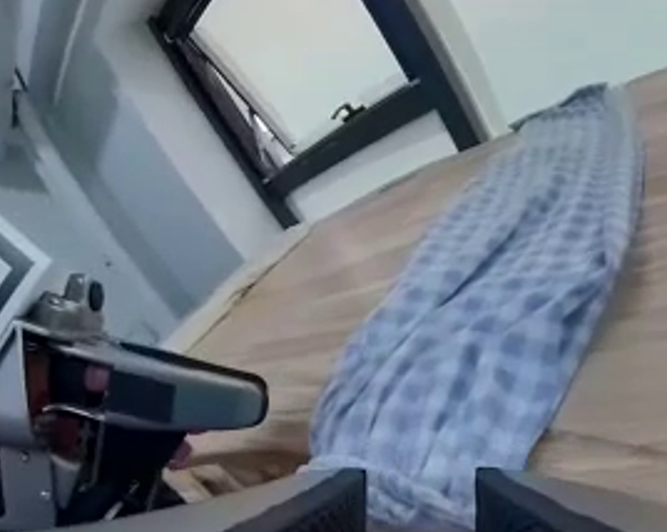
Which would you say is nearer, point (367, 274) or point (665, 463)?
point (665, 463)

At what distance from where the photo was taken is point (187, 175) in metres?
1.480

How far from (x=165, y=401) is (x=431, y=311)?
0.578ft

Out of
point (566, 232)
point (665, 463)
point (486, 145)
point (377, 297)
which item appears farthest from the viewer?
point (486, 145)

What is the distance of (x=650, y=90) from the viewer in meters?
0.415

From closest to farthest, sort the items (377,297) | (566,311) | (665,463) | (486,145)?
(665,463) < (566,311) < (377,297) < (486,145)

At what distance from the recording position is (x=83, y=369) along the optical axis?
0.543ft

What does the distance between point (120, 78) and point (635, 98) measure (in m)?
1.661

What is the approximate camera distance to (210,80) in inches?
60.78

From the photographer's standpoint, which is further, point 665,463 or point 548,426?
point 548,426

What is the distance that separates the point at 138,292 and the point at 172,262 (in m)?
0.254

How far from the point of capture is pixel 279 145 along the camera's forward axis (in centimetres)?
169.9

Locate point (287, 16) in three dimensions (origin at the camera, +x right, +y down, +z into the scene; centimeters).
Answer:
(-20.0, -90.9, 126.9)

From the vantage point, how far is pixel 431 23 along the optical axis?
37.82 inches

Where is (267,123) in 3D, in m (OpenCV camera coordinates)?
(-0.304, -0.630, 1.651)

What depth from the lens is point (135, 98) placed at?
4.563 ft

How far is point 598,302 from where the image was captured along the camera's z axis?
0.174 meters

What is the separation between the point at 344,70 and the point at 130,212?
4.290ft

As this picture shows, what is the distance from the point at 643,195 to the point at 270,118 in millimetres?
1614

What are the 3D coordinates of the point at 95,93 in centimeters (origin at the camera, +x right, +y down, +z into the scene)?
(-105.0, -73.8, 149.5)

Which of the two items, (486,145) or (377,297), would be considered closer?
(377,297)

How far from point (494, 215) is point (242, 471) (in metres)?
0.330

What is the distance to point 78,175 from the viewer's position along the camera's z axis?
1.813 metres
